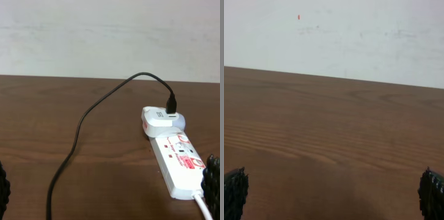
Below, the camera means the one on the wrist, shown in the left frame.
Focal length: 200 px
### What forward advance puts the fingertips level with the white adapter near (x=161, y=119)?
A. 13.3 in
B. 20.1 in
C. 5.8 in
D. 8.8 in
D

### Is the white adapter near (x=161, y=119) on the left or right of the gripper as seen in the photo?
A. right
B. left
A

